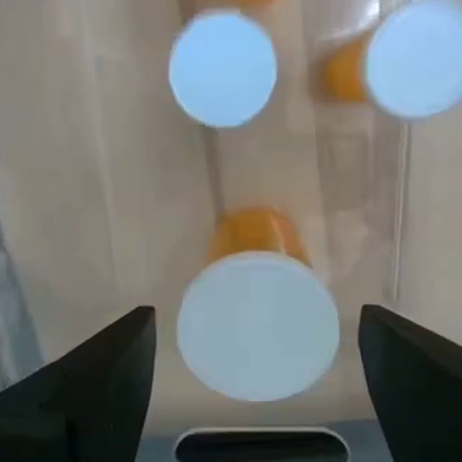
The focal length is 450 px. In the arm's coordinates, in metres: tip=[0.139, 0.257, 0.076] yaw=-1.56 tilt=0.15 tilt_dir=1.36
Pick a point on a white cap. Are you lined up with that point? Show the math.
White cap: pixel (257, 321)
Going straight down, the gripper lands at: (259, 292)
Offset right in the picture ≈ 0.000 m
Offset up in the picture ≈ -0.008 m
Picture right, in the arm's axes = (cos(yaw), sin(yaw)) = (cos(-1.56), sin(-1.56)) = (0.011, -1.000)
Picture up, in the arm's axes = (-sin(yaw), cos(yaw)) = (1.000, 0.011)
Move = offset right × picture right + offset up × picture up = 0.000 × (0.011, -1.000) + (-0.008) × (1.000, 0.011) = (-0.008, 0.000) m
Goal = tip + move = (0.139, 0.257) + (-0.008, 0.000) = (0.131, 0.257) m
Length of the move = √((-0.008)² + 0.000²) = 0.008 m
Lined up (within 0.02 m)? 0.008 < 0.02, so yes
